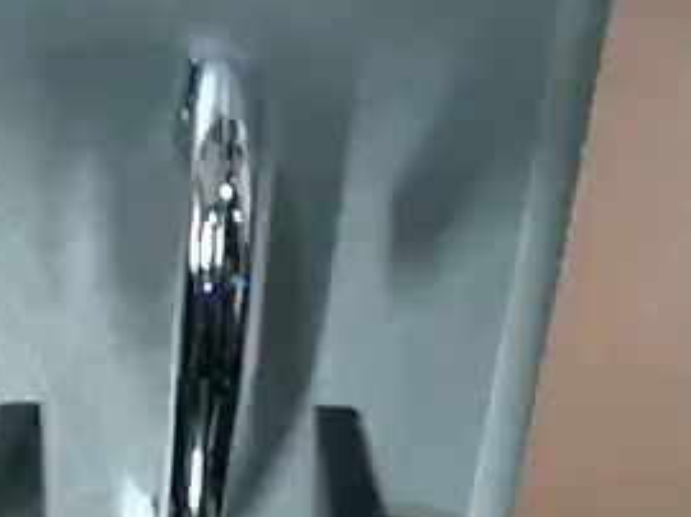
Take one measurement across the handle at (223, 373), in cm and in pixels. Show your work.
Physical size ≈ 1.2 cm
Edges: (174, 369), (250, 376)
Apparent size = √((250 − 174)² + (376 − 369)²) = 76 px
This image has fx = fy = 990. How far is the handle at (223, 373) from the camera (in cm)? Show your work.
Depth = focal length × physical size / apparent size = 990 × 1.2 / 76 = 15.6 cm
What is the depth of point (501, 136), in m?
0.178
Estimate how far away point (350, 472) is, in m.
0.127
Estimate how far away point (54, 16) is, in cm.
16.4
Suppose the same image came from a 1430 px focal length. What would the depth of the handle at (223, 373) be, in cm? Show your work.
Depth = focal length × physical size / apparent size = 1430 × 1.2 / 76 = 22.6 cm
